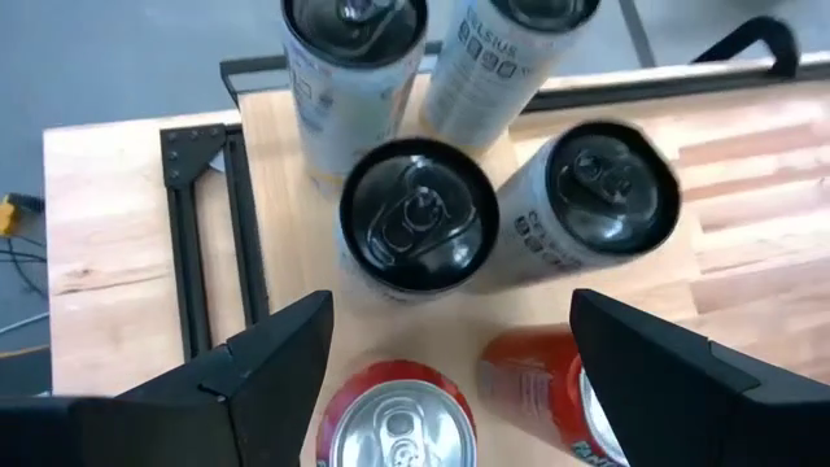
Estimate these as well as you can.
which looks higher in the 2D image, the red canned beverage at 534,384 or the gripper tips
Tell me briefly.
The gripper tips are higher in the 2D image.
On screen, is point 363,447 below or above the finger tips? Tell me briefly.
In the image, point 363,447 is below the finger tips.
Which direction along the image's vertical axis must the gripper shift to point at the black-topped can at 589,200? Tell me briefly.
Looks like up.
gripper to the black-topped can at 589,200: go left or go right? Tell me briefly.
Right, that's it.
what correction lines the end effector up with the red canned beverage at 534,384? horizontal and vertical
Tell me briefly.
Roughly 0.045 m right and 0.079 m down.
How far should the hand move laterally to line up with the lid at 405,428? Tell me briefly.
Around 0.015 m left.
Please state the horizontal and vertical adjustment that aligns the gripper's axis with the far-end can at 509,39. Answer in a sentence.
The gripper should go 0.027 m right and 0.073 m up.
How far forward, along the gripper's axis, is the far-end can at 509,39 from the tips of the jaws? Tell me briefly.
0.094 m forward.
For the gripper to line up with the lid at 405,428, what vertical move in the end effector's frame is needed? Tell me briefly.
Looks like 0.064 m down.
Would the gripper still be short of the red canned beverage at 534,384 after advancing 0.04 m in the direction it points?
Yep
